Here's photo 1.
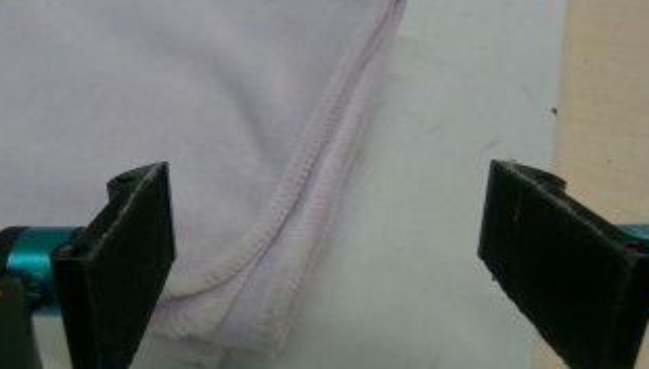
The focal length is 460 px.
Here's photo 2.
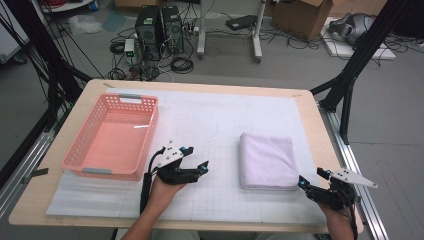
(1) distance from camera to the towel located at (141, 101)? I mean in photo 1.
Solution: approx. 17.4 cm
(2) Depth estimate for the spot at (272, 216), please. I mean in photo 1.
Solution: approx. 13.4 cm
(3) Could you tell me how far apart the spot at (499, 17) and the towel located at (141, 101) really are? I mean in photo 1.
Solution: approx. 19.4 cm
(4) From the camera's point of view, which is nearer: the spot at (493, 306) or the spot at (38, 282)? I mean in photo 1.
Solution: the spot at (38, 282)
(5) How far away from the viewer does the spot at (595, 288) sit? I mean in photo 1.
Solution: approx. 7.2 cm
